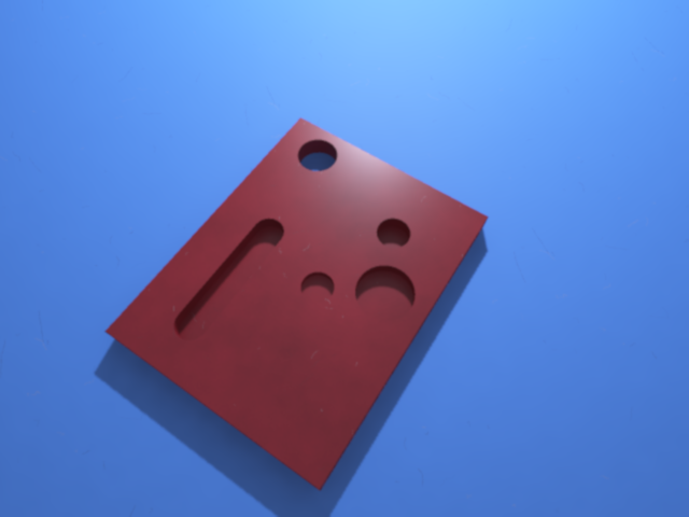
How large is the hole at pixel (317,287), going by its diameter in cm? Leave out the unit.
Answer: 2.3
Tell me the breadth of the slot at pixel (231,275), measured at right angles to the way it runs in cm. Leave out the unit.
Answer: 2.3
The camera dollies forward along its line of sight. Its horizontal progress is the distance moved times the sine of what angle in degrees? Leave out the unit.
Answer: 26
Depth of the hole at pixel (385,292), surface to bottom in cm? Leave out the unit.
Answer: 0.9
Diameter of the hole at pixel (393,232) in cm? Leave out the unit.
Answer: 2.5
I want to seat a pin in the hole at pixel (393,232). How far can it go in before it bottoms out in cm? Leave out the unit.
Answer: 1.2
